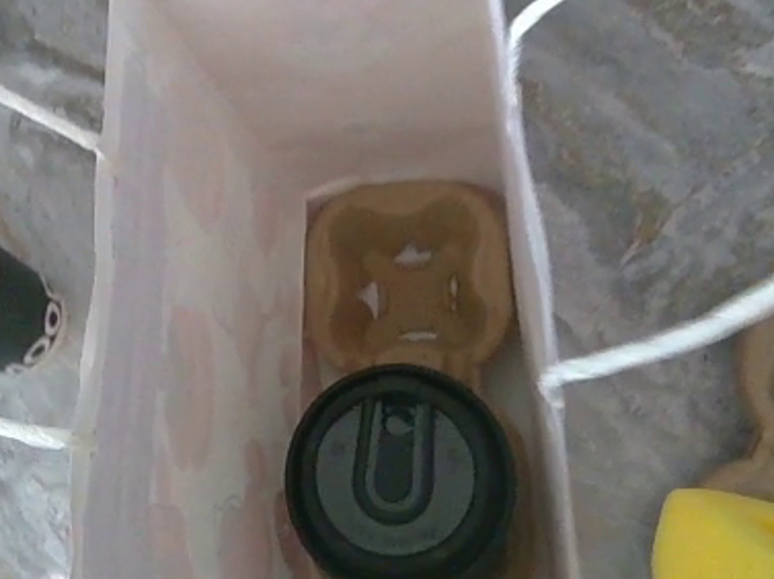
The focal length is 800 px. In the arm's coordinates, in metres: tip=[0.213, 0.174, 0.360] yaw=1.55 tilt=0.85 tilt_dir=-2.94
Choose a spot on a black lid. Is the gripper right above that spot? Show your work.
Black lid: at (401, 483)
Spot straight below the gripper: (455, 541)
Offset right in the image ≈ -0.018 m
Offset up in the image ≈ 0.021 m
Image right, in the arm's axes = (cos(yaw), sin(yaw)) = (cos(1.55), sin(1.55)) = (0.021, 1.000)
Image up, in the arm's axes = (-sin(yaw), cos(yaw)) = (-1.000, 0.021)
Move = offset right × image right + offset up × image up = -0.018 × (0.021, 1.000) + 0.021 × (-1.000, 0.021) = (-0.021, -0.018) m
Target = tip + move = (0.213, 0.174) + (-0.021, -0.018) = (0.192, 0.156) m
Length of the move = √((-0.021)² + (-0.018)²) = 0.028 m
Lined up (within 0.02 m)? 0.028 ≥ 0.02, so no
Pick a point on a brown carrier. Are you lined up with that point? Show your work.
Brown carrier: at (413, 276)
Spot straight below the gripper: (455, 541)
Offset right in the image ≈ -0.021 m
Offset up in the image ≈ 0.142 m
Image right, in the arm's axes = (cos(yaw), sin(yaw)) = (cos(1.55), sin(1.55)) = (0.021, 1.000)
Image up, in the arm's axes = (-sin(yaw), cos(yaw)) = (-1.000, 0.021)
Move = offset right × image right + offset up × image up = -0.021 × (0.021, 1.000) + 0.142 × (-1.000, 0.021) = (-0.142, -0.018) m
Target = tip + move = (0.213, 0.174) + (-0.142, -0.018) = (0.071, 0.156) m
Length of the move = √((-0.142)² + (-0.018)²) = 0.143 m
Lined up (within 0.02 m)? 0.143 ≥ 0.02, so no
